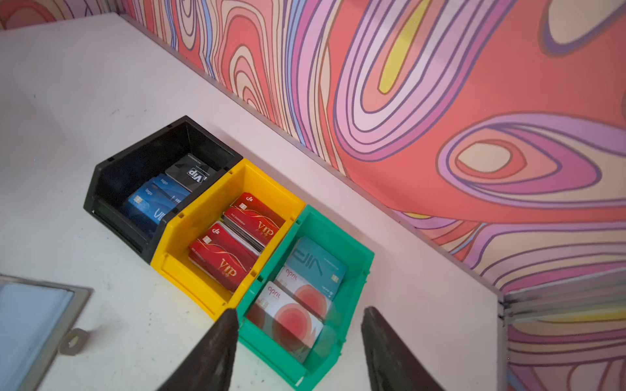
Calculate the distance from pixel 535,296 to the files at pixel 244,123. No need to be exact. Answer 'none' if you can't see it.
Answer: none
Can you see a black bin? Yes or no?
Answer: yes
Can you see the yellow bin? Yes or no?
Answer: yes
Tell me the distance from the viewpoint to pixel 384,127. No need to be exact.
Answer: The distance between the camera and pixel 384,127 comes out to 0.41 meters.
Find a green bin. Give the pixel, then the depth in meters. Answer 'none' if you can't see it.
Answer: 356,276, 0.31 meters
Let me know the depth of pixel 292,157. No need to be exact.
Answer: As far as I can tell, pixel 292,157 is 0.48 meters from the camera.
